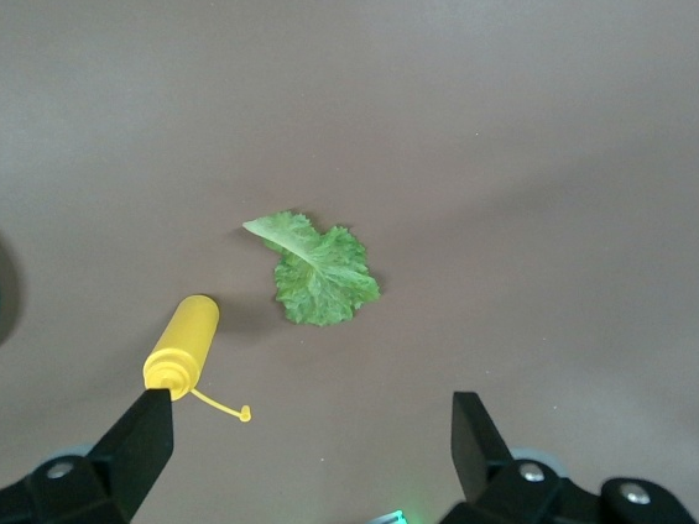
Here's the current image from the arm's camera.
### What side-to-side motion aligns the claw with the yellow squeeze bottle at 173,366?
From here, 13.5cm left.

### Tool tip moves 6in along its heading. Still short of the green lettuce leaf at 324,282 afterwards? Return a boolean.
True

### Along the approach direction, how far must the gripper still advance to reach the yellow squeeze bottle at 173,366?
23.5cm along the approach axis.

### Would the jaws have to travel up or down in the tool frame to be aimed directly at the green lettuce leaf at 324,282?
Go down.

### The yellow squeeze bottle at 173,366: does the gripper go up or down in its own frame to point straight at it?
Shift down.

